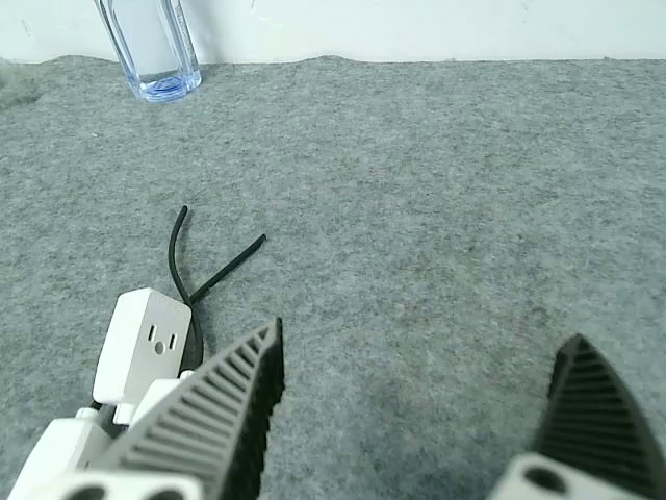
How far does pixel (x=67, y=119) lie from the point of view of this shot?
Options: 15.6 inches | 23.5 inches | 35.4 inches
15.6 inches
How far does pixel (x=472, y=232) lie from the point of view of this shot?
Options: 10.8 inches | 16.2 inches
10.8 inches
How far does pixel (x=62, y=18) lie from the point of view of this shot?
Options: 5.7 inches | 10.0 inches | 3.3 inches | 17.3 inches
17.3 inches
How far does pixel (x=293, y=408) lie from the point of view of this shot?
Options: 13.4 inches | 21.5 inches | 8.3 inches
8.3 inches
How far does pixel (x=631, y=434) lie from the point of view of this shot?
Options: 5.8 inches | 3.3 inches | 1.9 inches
3.3 inches
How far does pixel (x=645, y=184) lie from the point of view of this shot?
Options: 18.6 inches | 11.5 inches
11.5 inches
